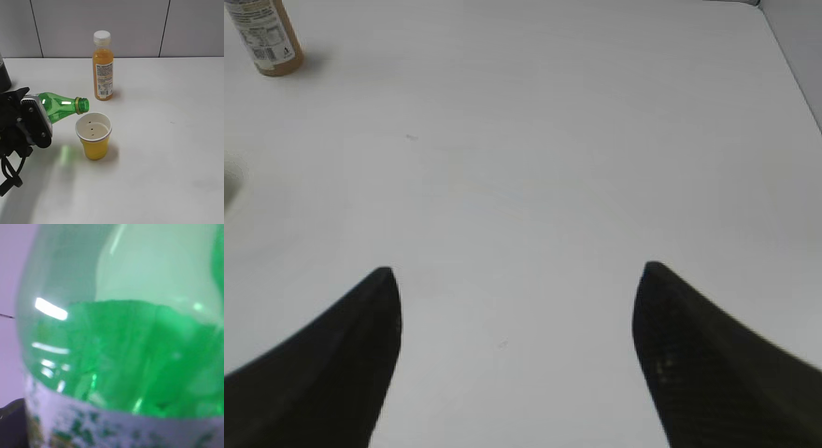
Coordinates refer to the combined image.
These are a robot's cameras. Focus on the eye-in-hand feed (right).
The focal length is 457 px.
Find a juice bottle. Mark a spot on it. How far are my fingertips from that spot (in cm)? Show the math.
Where the fingertips would meet: pixel (520, 303), depth ≈ 12.1 cm
Juice bottle: pixel (265, 37), depth ≈ 46.1 cm
Ahead = object depth - fingertip depth = 46.1 - 12.1 = 34.0 cm
Right of the fingertips ≈ -25.8 cm
Down from the fingertips ≈ -19.4 cm
Straight-line distance = sqrt(ahead^2 + right^2 + down^2) = sqrt(34.0^2 + (-25.8)^2 + (-19.4)^2) = 46.9 cm
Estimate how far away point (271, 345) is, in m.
0.318
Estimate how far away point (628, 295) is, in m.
0.346
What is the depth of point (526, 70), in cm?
51.2
